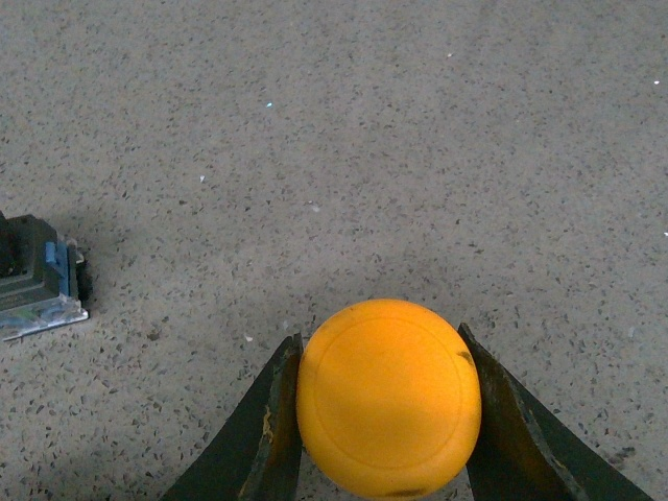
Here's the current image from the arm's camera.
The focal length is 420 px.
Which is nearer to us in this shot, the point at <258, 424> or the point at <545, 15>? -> the point at <258, 424>
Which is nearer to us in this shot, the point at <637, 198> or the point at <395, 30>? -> the point at <637, 198>
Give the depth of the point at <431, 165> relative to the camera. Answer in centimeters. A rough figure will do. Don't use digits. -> twenty-two centimetres
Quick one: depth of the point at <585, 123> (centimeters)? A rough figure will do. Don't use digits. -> twenty-five centimetres
